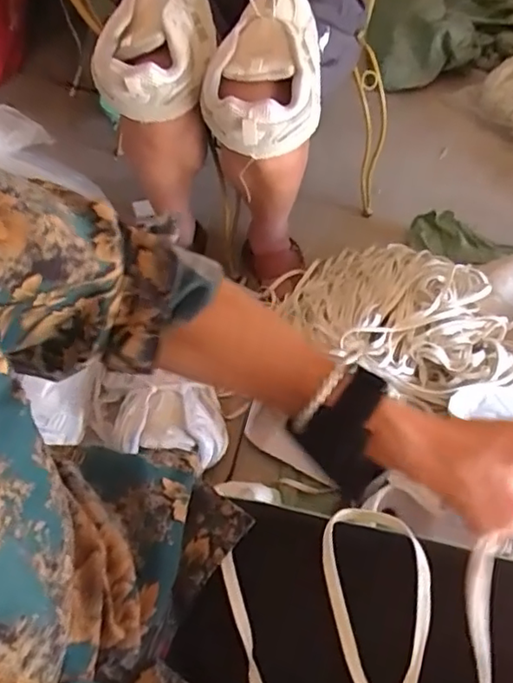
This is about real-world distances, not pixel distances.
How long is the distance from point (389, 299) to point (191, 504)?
0.57 metres

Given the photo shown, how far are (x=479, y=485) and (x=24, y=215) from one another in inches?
10.41

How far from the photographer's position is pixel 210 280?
0.35 m

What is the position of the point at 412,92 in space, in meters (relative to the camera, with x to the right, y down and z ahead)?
(0.476, -0.760, 1.802)

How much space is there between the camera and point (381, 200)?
1.67 metres

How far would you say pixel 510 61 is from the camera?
68.53 inches

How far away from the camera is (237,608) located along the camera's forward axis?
39.5cm

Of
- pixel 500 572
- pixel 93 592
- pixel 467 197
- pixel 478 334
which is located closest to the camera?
pixel 93 592

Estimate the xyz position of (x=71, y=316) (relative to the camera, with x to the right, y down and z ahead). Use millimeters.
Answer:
(-106, -15, 340)

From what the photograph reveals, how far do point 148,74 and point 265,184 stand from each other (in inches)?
9.07

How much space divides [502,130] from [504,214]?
0.864ft

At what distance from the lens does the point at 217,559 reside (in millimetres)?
408

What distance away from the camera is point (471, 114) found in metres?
1.67

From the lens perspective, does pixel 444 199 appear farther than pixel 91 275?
Yes

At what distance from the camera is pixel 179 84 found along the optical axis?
2.341ft

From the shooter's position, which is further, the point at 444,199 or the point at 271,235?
the point at 444,199

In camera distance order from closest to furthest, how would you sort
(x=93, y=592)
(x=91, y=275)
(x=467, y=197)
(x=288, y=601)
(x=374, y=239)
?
1. (x=91, y=275)
2. (x=93, y=592)
3. (x=288, y=601)
4. (x=374, y=239)
5. (x=467, y=197)

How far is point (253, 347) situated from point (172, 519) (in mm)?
144

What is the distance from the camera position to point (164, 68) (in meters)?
0.70

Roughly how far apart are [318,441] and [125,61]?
0.54 m

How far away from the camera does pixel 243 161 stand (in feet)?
2.57

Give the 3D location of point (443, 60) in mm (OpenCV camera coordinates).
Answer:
(516, -779, 1636)
